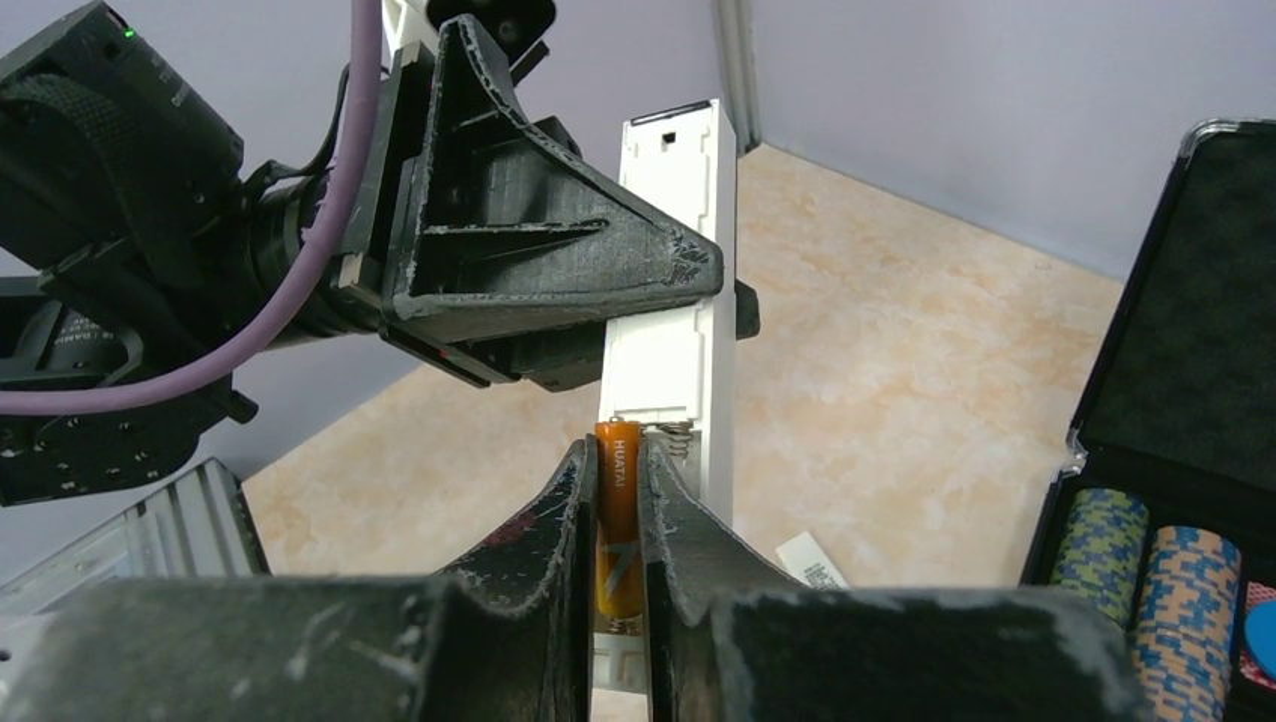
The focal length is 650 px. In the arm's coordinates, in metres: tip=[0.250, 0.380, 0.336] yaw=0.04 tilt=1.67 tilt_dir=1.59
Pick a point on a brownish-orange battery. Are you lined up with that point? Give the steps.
Brownish-orange battery: pixel (617, 578)
Where the gripper would land if it went straight down: (621, 455)
Gap right in the picture ≈ -0.002 m
Gap up in the picture ≈ -0.027 m
Picture right, in the arm's axes = (cos(yaw), sin(yaw)) = (cos(0.04), sin(0.04)) = (0.999, 0.040)
Picture up, in the arm's axes = (-sin(yaw), cos(yaw)) = (-0.040, 0.999)
Move = gap right × picture right + gap up × picture up = -0.002 × (0.999, 0.040) + (-0.027) × (-0.040, 0.999) = (-0.001, -0.027) m
Target = tip + move = (0.250, 0.380) + (-0.001, -0.027) = (0.249, 0.353) m
Distance to move = √((-0.001)² + (-0.027)²) = 0.027 m
Lined up (within 0.02 m)? 0.027 ≥ 0.02, so no
